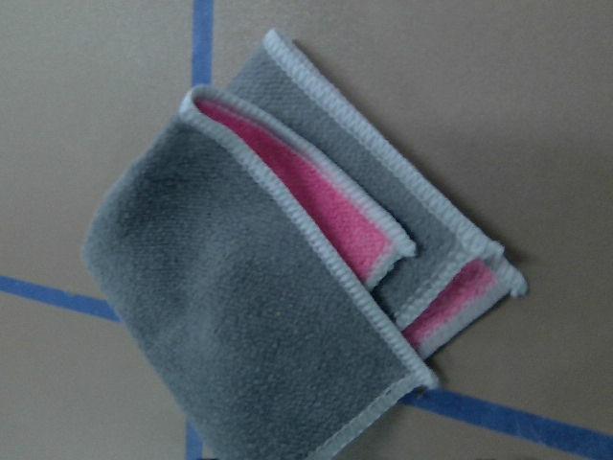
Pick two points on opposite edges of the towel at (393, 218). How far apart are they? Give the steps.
Actual size ≈ 12.1 cm
Opposite edges: (255, 52), (475, 317)
Size in the image = sqrt((475 - 255)^2 + (317 - 52)^2) = 344 px
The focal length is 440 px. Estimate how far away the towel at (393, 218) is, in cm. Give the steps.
Depth = focal length * actual size / size in the image = 440 * 12.1 / 344 = 15.5 cm
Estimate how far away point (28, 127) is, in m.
0.222
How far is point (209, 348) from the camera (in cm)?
17.4
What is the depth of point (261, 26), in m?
0.163
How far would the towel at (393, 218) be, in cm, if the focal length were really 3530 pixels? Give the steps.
Depth = focal length * actual size / size in the image = 3530 * 12.1 / 344 = 124.2 cm
